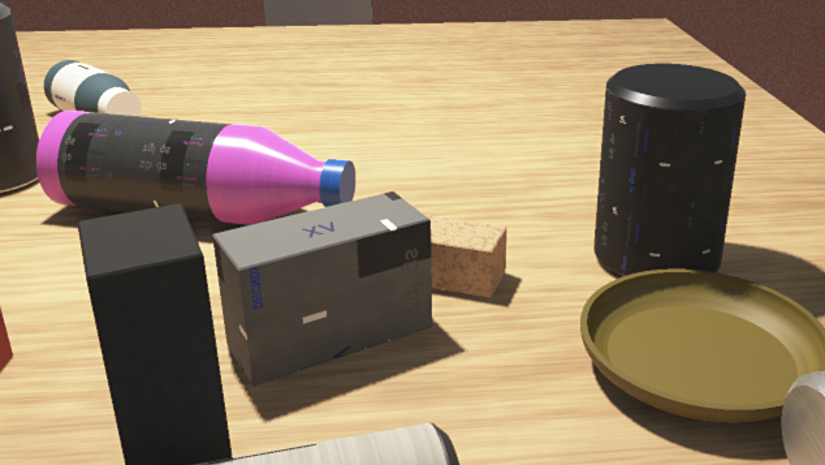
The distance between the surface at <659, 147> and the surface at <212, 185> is 262mm.
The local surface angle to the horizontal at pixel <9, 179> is 90°.
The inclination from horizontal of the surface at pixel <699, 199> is 90°.
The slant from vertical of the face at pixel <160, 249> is 90°.
